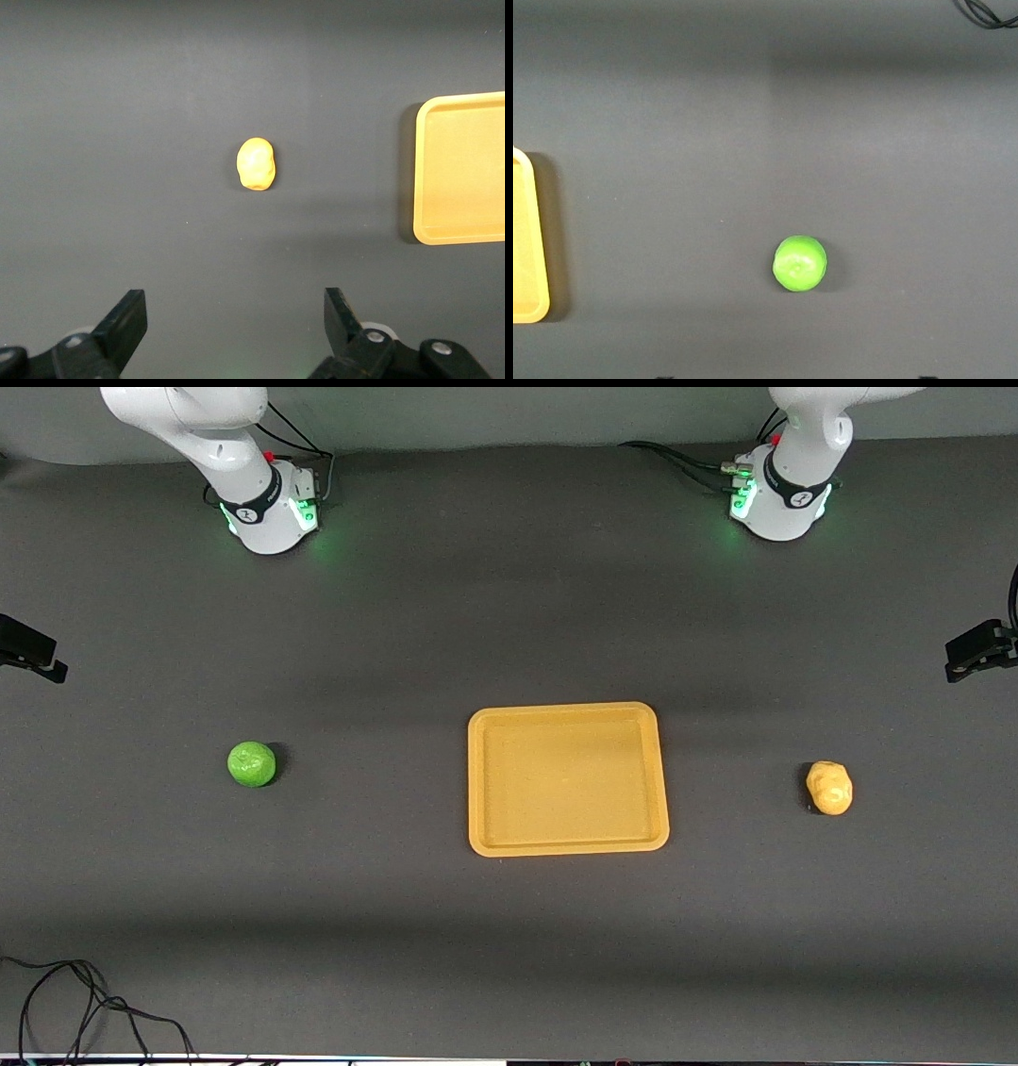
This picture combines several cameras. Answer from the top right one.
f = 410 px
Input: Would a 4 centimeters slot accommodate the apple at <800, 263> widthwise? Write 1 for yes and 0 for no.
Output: 0
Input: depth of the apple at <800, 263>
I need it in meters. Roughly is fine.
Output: Depth: 0.55 meters.
